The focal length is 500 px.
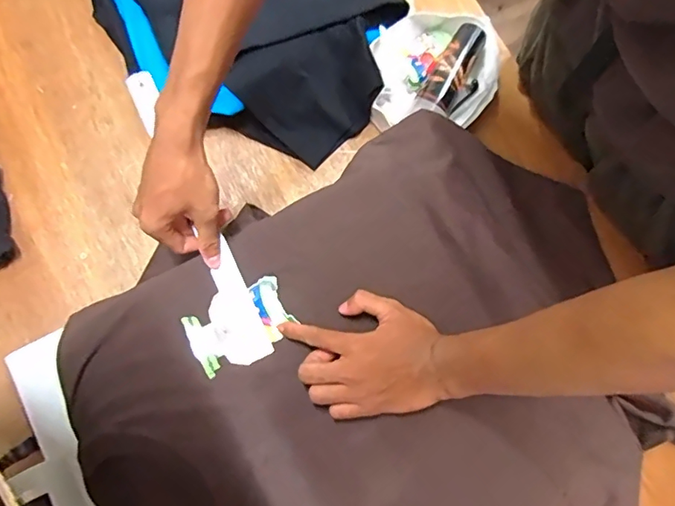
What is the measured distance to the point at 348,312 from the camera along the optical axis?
506 millimetres

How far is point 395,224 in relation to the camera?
539 millimetres

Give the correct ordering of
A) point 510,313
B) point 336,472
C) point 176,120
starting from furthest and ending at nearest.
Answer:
point 510,313 → point 336,472 → point 176,120

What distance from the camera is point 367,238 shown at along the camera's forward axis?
0.54 m

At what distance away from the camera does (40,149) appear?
2.149 feet

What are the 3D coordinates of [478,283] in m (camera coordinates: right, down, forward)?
(0.152, 0.033, 0.534)

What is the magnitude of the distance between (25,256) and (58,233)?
0.152 feet

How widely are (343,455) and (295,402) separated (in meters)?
0.07

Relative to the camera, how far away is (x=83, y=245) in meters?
0.63

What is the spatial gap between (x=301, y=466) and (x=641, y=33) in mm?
456

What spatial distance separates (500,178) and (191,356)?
16.83 inches

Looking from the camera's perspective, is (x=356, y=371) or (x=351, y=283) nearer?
(x=356, y=371)

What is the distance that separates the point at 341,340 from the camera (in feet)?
1.58

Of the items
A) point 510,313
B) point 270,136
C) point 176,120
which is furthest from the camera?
point 270,136

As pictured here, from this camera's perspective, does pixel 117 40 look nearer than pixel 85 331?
No

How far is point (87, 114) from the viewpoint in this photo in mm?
669

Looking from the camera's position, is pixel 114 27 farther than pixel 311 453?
Yes

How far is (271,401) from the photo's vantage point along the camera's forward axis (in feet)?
1.65

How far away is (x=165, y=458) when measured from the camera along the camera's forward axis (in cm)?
48.2

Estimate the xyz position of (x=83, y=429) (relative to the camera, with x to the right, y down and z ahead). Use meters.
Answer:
(-0.240, 0.168, 0.482)

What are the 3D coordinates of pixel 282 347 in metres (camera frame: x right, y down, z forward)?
(-0.056, 0.097, 0.516)

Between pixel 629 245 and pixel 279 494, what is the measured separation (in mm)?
519

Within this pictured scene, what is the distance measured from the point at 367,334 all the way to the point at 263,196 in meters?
0.26
